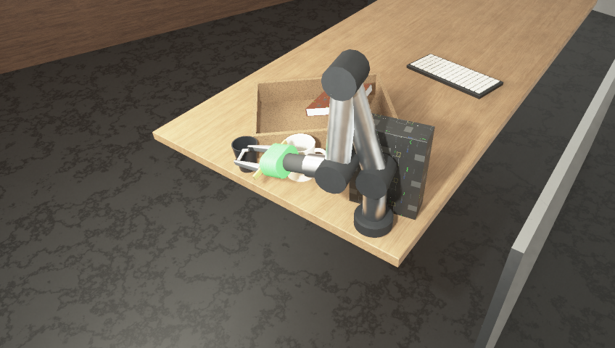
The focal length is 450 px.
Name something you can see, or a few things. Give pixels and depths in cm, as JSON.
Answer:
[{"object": "cup", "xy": [248, 155], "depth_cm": 114.3}, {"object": "keyboard", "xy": [455, 75], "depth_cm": 150.1}]

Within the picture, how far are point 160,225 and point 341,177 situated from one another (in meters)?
1.50

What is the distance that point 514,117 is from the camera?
8.752ft

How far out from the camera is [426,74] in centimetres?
153.3

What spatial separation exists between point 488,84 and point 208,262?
131.5cm

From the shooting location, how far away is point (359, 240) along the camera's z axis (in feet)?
3.27

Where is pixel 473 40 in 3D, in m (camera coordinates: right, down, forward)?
(0.649, -0.519, 1.740)

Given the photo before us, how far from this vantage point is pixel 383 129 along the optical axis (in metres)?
0.93

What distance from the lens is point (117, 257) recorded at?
1.99m

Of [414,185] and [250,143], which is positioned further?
[250,143]

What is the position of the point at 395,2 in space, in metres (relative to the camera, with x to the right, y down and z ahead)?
(0.414, -0.806, 2.097)

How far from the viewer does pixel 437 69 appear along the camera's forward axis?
154.3 centimetres

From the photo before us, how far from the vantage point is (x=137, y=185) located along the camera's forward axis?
2.35 metres

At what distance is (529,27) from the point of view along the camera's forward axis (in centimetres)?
181.3

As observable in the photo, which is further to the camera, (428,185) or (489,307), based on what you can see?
(428,185)

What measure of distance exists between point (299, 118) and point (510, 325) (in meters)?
1.09

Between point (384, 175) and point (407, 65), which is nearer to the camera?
point (384, 175)

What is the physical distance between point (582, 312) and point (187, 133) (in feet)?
5.14
